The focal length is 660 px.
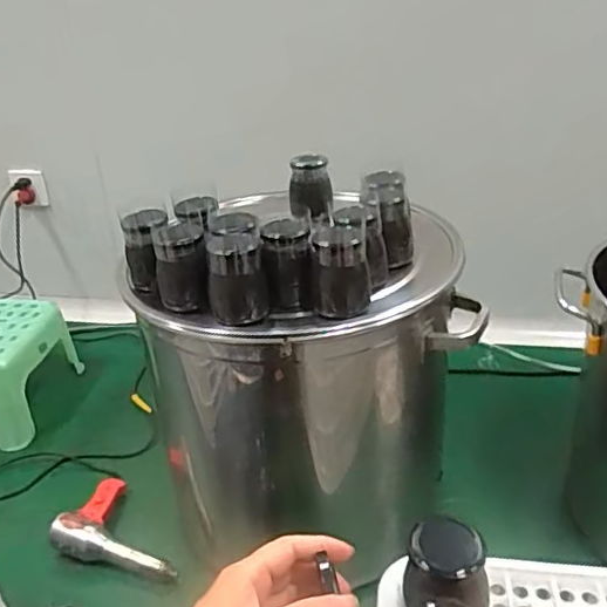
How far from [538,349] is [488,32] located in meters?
0.688

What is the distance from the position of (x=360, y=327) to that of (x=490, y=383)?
710 mm

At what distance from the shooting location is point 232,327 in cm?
74.4

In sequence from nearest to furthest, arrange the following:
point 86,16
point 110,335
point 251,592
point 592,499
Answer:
point 251,592 < point 592,499 < point 86,16 < point 110,335

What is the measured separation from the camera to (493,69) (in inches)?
57.96

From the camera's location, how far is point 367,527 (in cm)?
95.4

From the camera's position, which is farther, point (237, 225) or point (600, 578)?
point (237, 225)

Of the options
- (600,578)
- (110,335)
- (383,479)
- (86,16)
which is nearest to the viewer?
(600,578)

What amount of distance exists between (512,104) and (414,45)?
0.274 meters

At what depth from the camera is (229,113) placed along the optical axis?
58.24 inches

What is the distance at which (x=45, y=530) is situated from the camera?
3.471 ft

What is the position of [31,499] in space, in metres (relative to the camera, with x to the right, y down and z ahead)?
(-0.468, 0.334, 1.142)

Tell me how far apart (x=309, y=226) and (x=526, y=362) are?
782mm

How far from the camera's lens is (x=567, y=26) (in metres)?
1.390

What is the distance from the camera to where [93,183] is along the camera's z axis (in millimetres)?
1564

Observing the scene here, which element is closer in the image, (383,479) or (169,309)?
(169,309)

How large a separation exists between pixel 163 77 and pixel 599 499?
1.176m

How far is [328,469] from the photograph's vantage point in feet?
3.486

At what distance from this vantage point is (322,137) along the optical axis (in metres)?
1.533

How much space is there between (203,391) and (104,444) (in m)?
0.243

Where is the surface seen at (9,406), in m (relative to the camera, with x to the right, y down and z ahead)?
(-0.542, 0.188, 1.219)

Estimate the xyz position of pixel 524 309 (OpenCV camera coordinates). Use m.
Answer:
(0.483, 0.012, 1.472)
